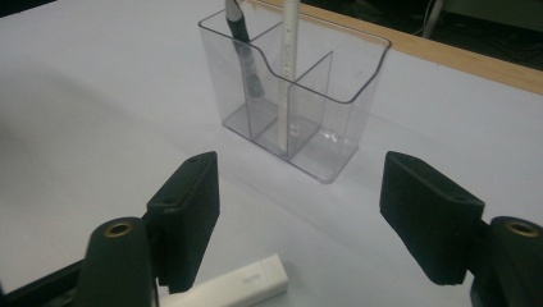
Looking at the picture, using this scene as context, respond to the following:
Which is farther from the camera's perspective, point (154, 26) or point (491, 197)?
point (154, 26)

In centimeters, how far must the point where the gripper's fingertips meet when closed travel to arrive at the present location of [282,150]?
12.6

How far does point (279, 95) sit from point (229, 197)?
0.09 m

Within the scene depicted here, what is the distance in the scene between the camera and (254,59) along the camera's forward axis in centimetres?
18.8

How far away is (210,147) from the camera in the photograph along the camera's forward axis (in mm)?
260

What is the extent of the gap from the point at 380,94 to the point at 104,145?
293 millimetres

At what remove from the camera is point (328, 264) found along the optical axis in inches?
7.42

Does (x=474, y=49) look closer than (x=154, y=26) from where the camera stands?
No

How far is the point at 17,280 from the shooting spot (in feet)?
0.60

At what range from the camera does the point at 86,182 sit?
236 mm

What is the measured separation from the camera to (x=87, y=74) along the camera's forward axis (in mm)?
340

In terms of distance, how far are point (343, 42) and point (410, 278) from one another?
0.17m

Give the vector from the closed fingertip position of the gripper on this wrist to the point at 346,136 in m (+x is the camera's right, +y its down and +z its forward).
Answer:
(0.042, -0.018, 0.078)

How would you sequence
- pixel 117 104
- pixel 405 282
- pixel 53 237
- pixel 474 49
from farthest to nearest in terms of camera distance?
pixel 474 49
pixel 117 104
pixel 53 237
pixel 405 282

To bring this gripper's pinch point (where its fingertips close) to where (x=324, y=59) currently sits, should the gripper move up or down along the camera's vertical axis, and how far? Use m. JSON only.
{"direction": "up", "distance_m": 0.077}

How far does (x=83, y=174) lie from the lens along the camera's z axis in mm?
240

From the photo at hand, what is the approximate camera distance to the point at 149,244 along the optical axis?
6.1 cm

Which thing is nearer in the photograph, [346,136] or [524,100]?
[346,136]

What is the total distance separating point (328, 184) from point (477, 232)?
164mm

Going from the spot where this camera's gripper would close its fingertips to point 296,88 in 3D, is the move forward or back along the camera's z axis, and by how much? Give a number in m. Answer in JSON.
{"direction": "forward", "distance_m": 0.069}

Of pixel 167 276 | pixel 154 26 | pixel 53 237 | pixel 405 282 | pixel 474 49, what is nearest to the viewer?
pixel 167 276

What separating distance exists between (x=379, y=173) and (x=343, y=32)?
4.68 inches

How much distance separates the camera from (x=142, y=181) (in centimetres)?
23.6

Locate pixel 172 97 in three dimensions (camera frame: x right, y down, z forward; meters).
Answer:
(-0.111, -0.062, 0.310)

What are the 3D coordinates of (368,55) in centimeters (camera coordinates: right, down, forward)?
(7.0, -7.0, 20.0)

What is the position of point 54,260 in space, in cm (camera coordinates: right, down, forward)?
(-15.1, 7.5, 19.2)

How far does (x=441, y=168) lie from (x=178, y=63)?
318mm
